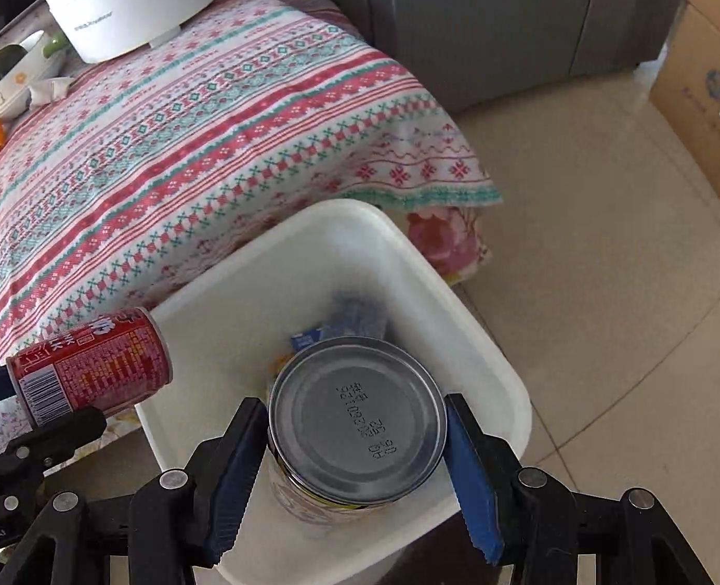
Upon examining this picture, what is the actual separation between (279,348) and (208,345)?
3.59 inches

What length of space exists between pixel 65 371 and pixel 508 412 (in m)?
0.24

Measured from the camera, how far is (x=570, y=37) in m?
0.49

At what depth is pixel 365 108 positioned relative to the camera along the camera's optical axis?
22.5cm

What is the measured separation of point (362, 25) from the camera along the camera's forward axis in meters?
0.42

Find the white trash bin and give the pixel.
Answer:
(463, 316)

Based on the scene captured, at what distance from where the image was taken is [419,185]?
265 millimetres

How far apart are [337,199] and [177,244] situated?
0.12 meters

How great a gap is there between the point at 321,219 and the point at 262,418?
17.5 centimetres

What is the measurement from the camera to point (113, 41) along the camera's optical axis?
283 millimetres

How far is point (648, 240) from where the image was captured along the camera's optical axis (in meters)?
0.51

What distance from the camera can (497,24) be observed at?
0.42 meters

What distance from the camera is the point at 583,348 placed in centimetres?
43.8

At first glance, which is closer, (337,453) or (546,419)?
(337,453)

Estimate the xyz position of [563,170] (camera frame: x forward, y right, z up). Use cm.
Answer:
(55.5, 37.0, 22.2)

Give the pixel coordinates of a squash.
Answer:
(1, 70)

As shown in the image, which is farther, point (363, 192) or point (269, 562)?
point (363, 192)

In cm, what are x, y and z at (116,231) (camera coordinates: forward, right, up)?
(20.8, -16.9, 4.3)

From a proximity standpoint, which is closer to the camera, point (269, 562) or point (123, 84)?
point (269, 562)
